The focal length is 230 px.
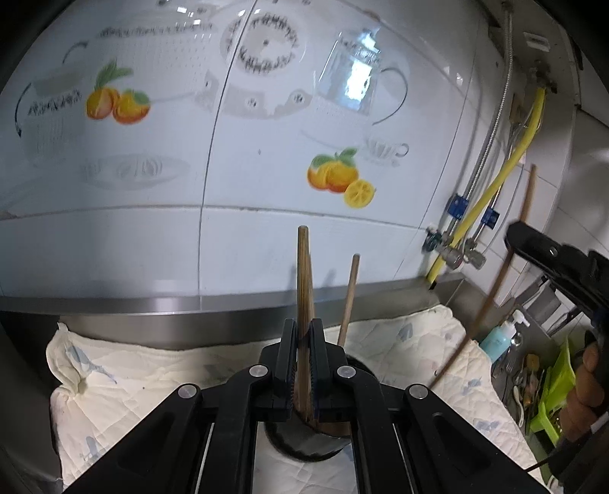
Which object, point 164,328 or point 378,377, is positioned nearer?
point 164,328

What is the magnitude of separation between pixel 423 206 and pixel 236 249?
289mm

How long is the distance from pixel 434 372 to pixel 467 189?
34.6cm

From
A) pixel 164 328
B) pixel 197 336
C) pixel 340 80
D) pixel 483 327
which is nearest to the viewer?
pixel 340 80

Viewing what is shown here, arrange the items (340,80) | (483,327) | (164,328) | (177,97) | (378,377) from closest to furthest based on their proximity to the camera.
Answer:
1. (177,97)
2. (340,80)
3. (164,328)
4. (378,377)
5. (483,327)

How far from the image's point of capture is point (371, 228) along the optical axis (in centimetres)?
31.1

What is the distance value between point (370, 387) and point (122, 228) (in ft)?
0.76

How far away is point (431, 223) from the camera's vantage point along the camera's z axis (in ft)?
1.21

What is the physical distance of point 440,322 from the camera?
1.615 feet

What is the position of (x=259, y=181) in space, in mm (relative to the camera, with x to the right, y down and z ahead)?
(-43, -78, 210)

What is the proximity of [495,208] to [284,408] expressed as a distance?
0.63 m

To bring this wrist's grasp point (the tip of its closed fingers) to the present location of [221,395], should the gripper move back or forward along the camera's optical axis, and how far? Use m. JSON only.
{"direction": "back", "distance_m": 0.065}

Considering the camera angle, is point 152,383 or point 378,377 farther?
point 378,377

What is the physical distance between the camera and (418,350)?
41.5 cm

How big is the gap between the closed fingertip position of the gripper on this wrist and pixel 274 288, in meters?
0.17

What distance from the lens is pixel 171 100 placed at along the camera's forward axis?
0.430 feet

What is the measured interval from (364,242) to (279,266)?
0.411ft

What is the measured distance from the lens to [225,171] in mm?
190

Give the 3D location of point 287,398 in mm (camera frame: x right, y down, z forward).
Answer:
(-6, 47, 73)

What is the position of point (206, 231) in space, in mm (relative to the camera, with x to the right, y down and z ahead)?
(-97, -31, 216)

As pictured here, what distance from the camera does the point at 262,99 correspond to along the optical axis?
0.16 m

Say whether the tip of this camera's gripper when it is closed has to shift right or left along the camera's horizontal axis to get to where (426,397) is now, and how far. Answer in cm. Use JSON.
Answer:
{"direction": "right", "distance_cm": 4.1}

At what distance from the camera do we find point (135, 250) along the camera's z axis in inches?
7.46

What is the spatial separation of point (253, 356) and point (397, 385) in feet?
0.80

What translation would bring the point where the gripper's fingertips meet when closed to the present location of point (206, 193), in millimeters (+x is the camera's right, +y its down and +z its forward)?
(-90, -99, 64)

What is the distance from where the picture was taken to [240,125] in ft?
0.56

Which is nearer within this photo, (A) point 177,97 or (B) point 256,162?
(A) point 177,97
